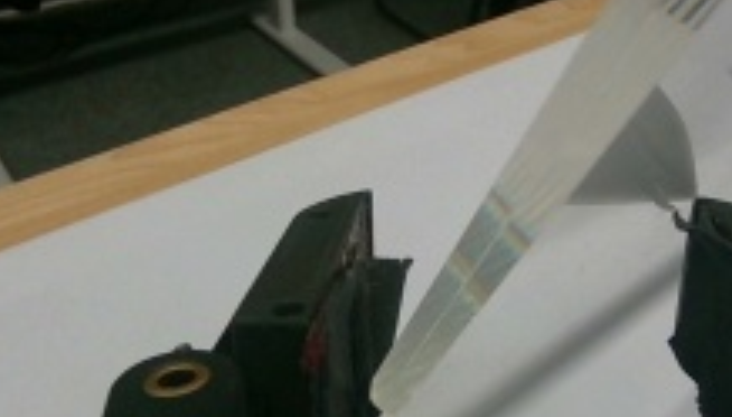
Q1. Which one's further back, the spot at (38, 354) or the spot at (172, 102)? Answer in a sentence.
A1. Of the spot at (38, 354) and the spot at (172, 102), the camera is farther from the spot at (172, 102).

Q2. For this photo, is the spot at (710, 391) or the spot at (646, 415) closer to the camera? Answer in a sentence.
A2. Of the spot at (710, 391) and the spot at (646, 415), the shallower in depth is the spot at (710, 391).

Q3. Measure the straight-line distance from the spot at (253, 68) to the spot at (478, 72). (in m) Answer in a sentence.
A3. The spot at (253, 68) and the spot at (478, 72) are 1.465 m apart.

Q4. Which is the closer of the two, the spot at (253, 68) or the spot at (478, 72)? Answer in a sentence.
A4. Between the spot at (253, 68) and the spot at (478, 72), the one closer to the camera is the spot at (478, 72).

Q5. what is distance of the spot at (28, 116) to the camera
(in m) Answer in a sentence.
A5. In this image, the depth of the spot at (28, 116) is roughly 1.677 m.

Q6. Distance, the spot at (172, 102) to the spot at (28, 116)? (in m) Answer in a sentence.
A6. The distance of the spot at (172, 102) from the spot at (28, 116) is about 0.295 m.

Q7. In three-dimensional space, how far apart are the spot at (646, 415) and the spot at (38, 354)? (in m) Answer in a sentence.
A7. The distance of the spot at (646, 415) from the spot at (38, 354) is about 0.219 m.

